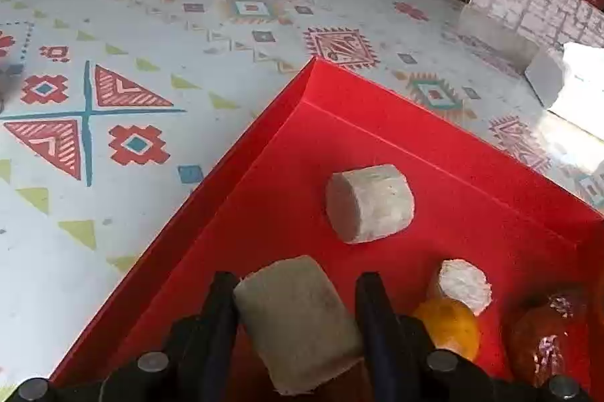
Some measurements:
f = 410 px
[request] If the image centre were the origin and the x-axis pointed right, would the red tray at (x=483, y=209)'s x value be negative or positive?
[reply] Positive
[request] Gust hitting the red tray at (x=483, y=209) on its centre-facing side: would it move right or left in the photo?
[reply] Right
